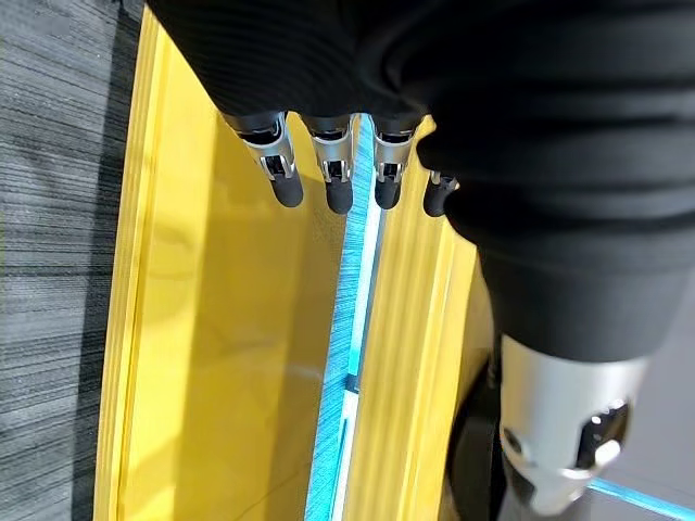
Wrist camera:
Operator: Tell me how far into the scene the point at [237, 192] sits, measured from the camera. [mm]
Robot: 494mm or so.
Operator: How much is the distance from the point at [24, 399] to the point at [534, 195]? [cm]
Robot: About 64.1cm apart.
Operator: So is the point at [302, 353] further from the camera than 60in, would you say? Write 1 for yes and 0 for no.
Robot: 0
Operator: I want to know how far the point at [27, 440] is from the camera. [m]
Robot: It's about 0.460m away.
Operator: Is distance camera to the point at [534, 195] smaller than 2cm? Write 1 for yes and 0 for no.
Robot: 0
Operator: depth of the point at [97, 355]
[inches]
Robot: The point at [97, 355] sits about 20.7in away.
